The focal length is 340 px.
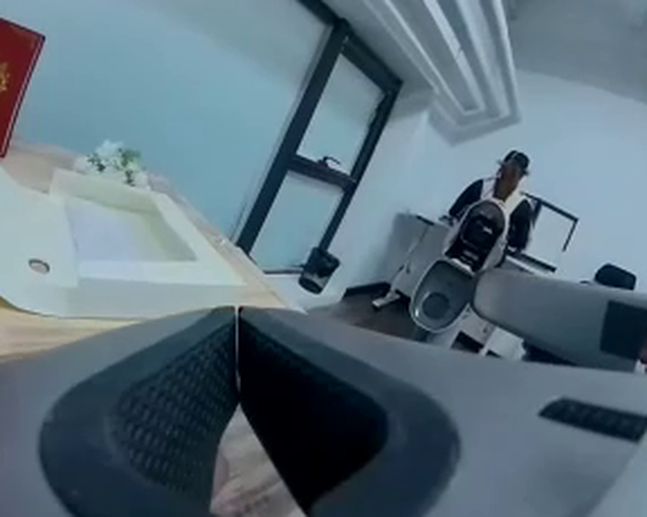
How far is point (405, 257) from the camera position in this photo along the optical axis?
331.0 centimetres

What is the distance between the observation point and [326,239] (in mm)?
2799

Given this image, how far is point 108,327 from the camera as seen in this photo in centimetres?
34.5

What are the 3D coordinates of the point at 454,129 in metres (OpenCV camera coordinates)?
(1.307, -1.157, 3.131)

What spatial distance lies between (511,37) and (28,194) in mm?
3993

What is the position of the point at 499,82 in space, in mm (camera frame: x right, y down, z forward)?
(1379, -1196, 2270)

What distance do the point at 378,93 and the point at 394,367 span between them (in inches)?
104.51

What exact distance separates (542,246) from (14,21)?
3418 mm

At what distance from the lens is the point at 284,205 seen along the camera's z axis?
221.7cm

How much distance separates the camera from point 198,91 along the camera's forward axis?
1304 mm

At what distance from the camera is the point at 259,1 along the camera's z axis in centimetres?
126.0

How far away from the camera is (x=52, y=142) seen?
954mm

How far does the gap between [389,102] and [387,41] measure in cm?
71.7

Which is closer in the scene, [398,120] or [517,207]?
[517,207]

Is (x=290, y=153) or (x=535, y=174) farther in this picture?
(x=535, y=174)

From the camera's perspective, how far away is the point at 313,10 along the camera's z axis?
4.931ft

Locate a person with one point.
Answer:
[490,205]
